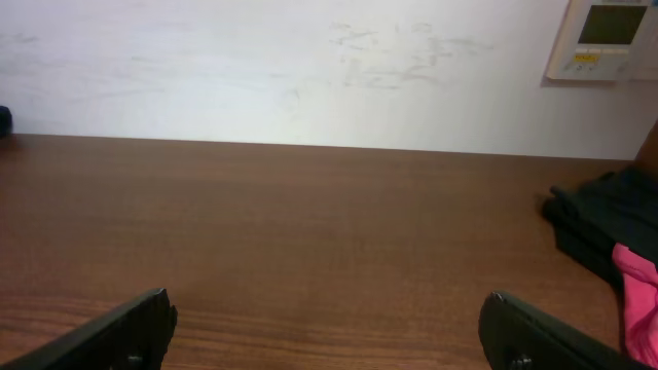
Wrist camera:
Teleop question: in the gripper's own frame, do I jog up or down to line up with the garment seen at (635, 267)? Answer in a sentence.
To aim directly at the garment seen at (635, 267), the end effector must shift, in its own frame, down.
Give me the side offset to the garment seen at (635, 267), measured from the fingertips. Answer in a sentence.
The left/right gap between the gripper fingers and the garment seen at (635, 267) measures 30.8 cm to the right.
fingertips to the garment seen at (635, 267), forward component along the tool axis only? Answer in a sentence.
To be level with the garment seen at (635, 267), the gripper must still advance 19.7 cm.
